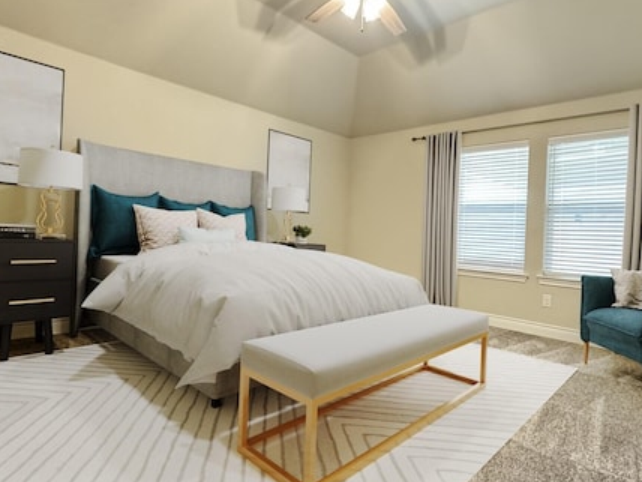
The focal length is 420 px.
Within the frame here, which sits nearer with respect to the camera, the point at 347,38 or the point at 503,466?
the point at 503,466

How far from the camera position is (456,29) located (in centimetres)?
398

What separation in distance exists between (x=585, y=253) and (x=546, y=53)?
76.9 inches

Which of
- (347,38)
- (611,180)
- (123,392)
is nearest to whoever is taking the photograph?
(123,392)

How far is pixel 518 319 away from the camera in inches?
170

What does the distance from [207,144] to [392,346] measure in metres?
3.51

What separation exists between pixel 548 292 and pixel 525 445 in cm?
263

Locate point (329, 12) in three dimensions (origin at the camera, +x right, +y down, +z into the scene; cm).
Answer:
(8, -176, 318)

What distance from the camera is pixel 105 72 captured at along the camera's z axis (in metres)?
3.90

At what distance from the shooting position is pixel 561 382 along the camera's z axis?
2.75 m

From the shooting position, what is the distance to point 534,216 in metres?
4.25

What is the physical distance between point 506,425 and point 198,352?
63.5 inches

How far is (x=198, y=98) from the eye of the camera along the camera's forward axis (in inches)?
178

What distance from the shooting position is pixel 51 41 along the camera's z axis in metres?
3.59

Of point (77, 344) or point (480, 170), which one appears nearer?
point (77, 344)

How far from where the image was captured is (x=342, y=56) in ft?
15.9

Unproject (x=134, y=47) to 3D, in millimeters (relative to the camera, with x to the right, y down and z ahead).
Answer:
(-1656, -1744, 3865)

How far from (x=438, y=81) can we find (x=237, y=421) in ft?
13.2

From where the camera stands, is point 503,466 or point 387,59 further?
point 387,59

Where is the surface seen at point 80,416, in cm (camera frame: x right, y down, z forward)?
(-118, 86, 220)

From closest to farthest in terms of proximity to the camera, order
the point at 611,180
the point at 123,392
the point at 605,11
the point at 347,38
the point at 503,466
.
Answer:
the point at 503,466 → the point at 123,392 → the point at 605,11 → the point at 611,180 → the point at 347,38

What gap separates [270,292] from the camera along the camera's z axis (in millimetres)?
2225

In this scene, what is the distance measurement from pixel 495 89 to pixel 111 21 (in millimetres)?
3668
